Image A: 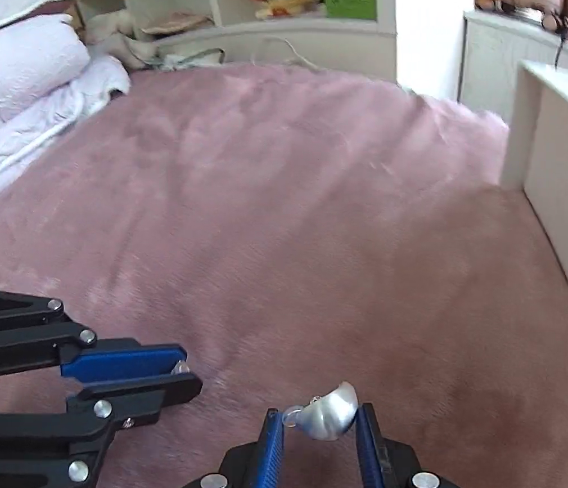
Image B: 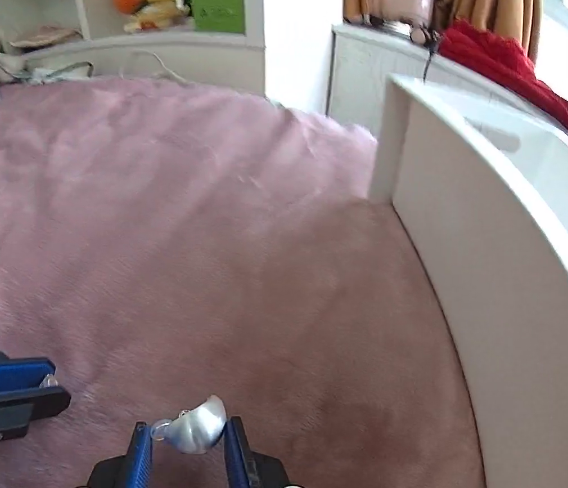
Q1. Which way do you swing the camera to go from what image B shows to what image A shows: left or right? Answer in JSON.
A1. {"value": "left"}

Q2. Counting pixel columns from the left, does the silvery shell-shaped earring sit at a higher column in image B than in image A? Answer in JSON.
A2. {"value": "no"}

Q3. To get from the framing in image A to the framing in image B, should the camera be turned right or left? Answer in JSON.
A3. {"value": "right"}

